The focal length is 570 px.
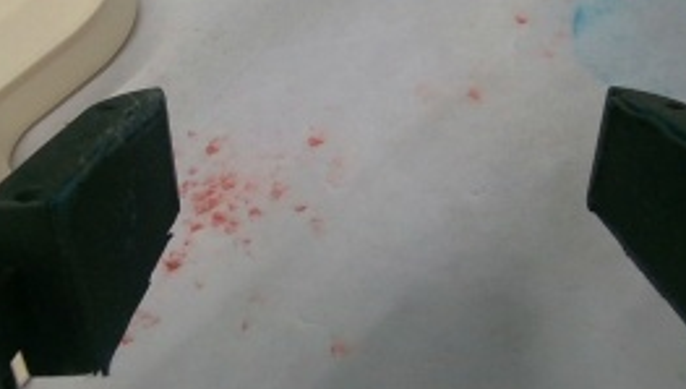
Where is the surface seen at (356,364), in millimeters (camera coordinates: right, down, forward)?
(3, 37, 128)

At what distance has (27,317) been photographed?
0.07m

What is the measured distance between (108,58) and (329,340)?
0.13 meters

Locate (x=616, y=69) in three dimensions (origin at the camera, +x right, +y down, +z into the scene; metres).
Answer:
(0.072, -0.033, 0.144)

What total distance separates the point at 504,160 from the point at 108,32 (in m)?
0.14

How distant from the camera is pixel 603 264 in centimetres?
12.3

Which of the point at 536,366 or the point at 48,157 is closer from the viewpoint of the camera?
the point at 48,157

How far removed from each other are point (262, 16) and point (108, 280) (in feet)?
0.44

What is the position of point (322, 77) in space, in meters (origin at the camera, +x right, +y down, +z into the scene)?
(-0.006, -0.036, 0.172)

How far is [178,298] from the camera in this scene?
149 millimetres

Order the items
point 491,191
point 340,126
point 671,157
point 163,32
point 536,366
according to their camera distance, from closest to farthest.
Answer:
point 671,157, point 536,366, point 491,191, point 340,126, point 163,32

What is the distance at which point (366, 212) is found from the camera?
145 millimetres

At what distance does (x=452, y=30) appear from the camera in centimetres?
16.6

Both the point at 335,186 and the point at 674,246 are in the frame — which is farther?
the point at 335,186

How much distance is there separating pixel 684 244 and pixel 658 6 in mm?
99

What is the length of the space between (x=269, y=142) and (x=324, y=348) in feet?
0.21

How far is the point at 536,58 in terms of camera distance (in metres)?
0.15

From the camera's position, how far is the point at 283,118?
0.17 metres

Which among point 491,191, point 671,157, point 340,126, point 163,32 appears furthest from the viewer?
point 163,32

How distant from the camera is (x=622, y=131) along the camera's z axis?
8.5 cm

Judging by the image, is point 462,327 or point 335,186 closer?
point 462,327

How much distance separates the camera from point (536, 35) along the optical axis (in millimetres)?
157

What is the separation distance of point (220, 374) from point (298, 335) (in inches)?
0.81
